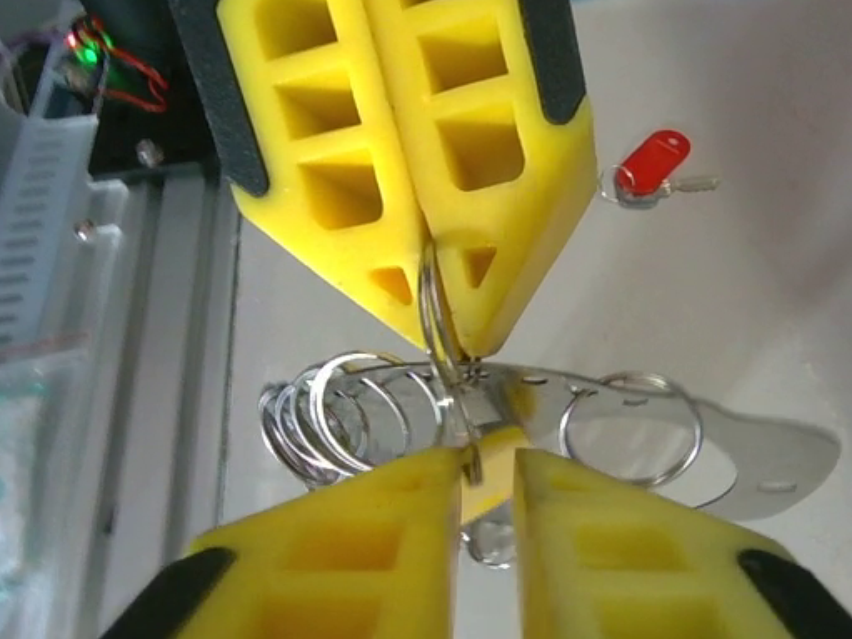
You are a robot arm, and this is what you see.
The gap from the gripper tips to the red key at x=651, y=162 is around 10.5in.
